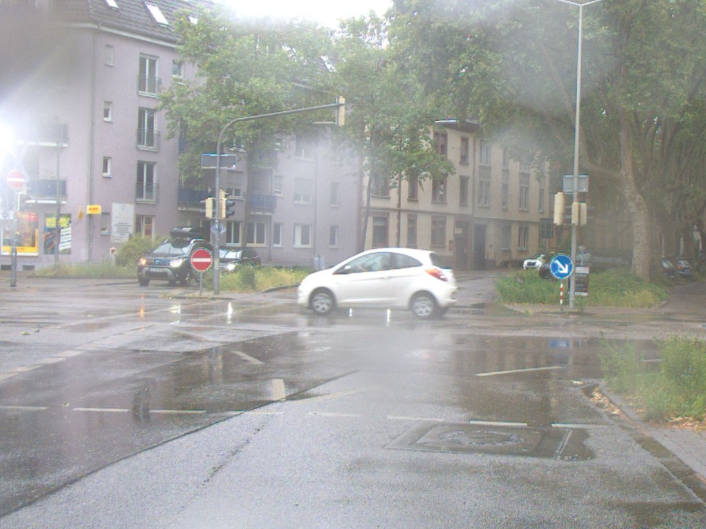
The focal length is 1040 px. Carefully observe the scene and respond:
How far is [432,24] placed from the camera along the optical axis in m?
37.1

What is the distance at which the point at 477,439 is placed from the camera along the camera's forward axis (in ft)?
26.7

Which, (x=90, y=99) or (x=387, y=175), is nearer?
(x=90, y=99)

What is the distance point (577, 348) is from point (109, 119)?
34.8 meters

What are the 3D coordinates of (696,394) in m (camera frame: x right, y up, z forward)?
(3.23, -1.18, 9.58)

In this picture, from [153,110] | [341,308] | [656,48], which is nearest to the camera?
[341,308]

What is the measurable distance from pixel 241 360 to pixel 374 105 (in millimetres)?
35414

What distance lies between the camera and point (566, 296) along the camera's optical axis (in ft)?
104

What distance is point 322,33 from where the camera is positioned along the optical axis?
57404mm

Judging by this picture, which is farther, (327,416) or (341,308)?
(341,308)

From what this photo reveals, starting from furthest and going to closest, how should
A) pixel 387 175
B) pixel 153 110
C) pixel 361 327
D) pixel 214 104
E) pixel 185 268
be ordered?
1. pixel 387 175
2. pixel 153 110
3. pixel 214 104
4. pixel 185 268
5. pixel 361 327

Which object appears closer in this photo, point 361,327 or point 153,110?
point 361,327

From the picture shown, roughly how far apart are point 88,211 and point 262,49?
1188 centimetres

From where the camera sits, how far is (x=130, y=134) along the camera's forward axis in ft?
184

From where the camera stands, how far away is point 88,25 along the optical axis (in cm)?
5357

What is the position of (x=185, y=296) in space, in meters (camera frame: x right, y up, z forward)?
(-4.69, -0.87, 29.86)

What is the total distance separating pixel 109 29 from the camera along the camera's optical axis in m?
54.4

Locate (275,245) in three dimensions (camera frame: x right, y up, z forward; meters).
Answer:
(-4.83, 1.17, 66.15)

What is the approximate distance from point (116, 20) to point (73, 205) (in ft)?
31.3

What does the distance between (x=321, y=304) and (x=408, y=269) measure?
6.99 ft

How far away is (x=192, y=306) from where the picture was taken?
30.3 meters

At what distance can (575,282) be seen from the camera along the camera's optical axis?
29326 mm

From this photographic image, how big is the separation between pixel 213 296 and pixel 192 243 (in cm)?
156
